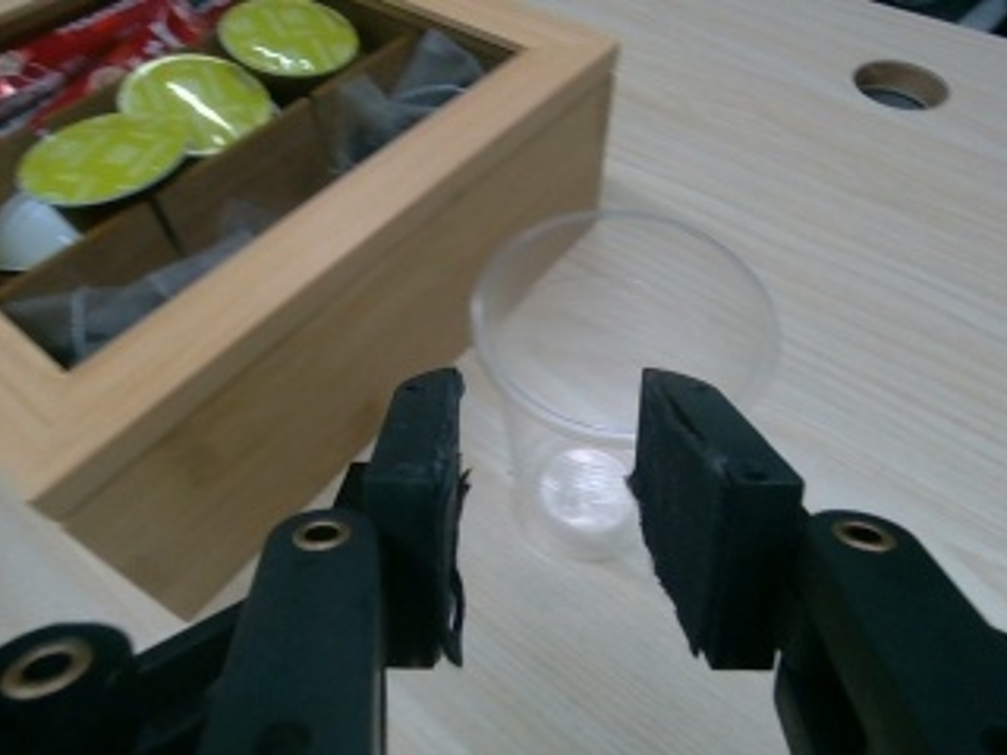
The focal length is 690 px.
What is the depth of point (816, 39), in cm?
40.9
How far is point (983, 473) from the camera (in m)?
0.24
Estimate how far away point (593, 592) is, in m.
0.21
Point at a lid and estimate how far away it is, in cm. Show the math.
Pixel: (287, 39)
Opposite edges: (221, 39), (357, 39)
Size in the image = 357 - 221 = 136 px
Actual size ≈ 5.3 cm
Depth = focal length × actual size / size in the image = 690 × 5.3 / 136 = 26.9 cm
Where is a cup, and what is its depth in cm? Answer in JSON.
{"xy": [615, 294], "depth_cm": 18.9}
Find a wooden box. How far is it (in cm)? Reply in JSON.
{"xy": [174, 441], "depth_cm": 16.7}
